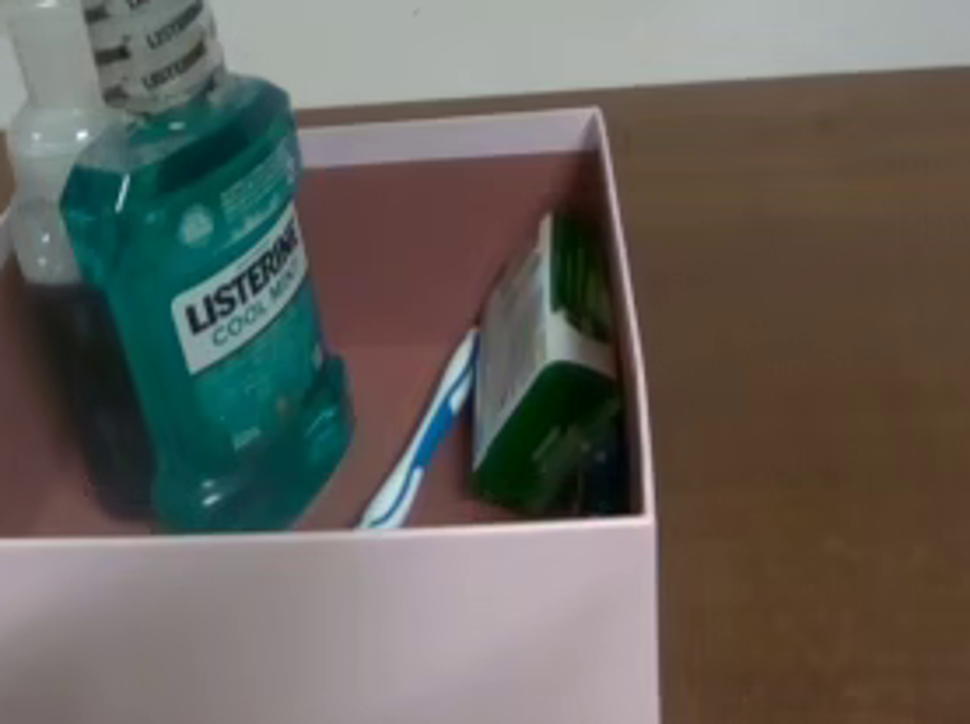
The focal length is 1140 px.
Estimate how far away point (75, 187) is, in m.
0.288
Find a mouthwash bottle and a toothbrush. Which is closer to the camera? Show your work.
Mouthwash bottle: at (180, 187), depth ≈ 28.7 cm
Toothbrush: at (414, 463), depth ≈ 36.5 cm
Depths: 28.7 < 36.5
Answer: mouthwash bottle
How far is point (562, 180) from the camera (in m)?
0.389
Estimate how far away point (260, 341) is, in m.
0.322
